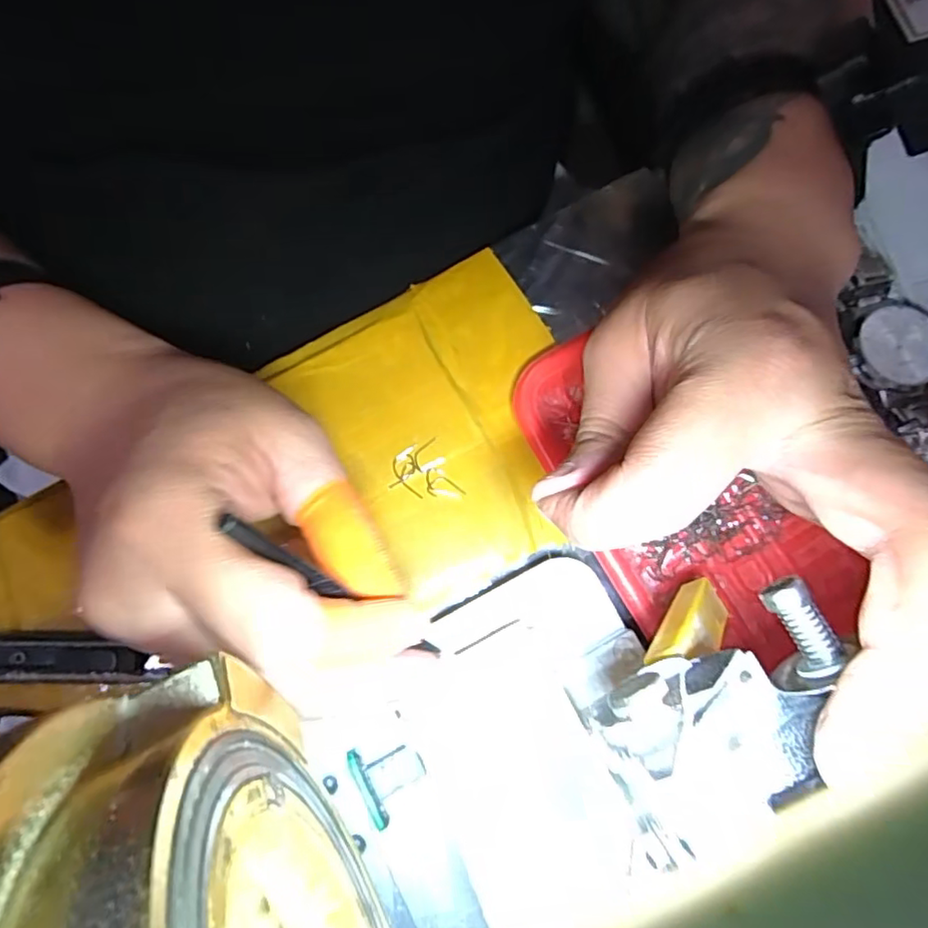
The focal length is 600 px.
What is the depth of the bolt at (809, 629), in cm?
12.6
